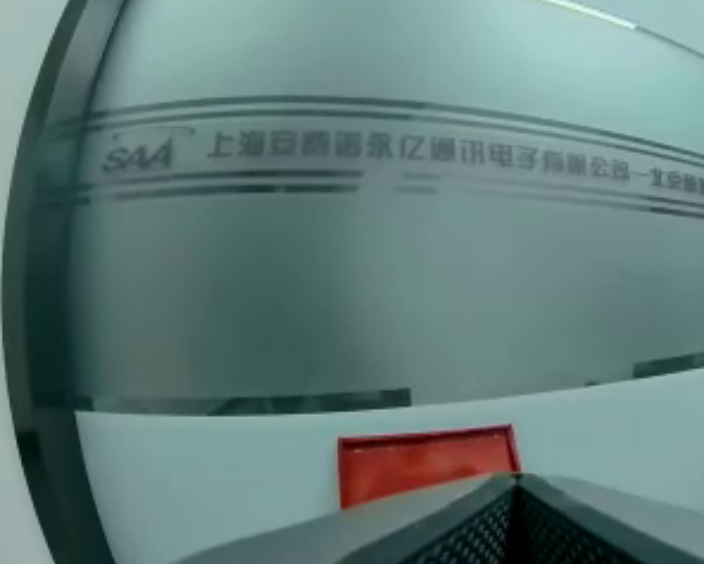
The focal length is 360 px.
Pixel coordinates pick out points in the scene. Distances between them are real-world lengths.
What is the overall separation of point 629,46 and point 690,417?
1.139 m

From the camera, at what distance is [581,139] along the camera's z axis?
0.728 meters

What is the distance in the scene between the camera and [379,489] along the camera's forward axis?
0.671 m

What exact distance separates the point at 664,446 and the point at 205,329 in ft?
3.759

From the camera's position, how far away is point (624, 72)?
0.729 metres

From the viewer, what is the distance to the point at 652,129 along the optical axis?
0.710 meters

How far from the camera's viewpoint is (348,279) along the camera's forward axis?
2.468 feet

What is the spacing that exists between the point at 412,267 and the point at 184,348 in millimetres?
498

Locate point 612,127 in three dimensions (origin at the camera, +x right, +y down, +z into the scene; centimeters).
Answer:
(63.6, -42.9, 72.2)

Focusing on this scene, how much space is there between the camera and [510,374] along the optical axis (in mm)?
707

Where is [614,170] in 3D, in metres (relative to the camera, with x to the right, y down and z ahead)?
(0.632, -0.303, 0.715)

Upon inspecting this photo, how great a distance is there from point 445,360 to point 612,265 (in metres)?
0.472

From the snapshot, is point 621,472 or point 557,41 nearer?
point 621,472

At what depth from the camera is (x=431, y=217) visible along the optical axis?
0.746 meters

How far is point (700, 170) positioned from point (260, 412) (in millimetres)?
1324

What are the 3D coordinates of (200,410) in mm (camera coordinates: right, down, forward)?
(-323, 254, 764)

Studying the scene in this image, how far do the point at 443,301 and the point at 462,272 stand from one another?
0.073m

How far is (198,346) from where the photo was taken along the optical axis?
2.536ft

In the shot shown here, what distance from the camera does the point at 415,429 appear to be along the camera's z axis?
28.18 inches
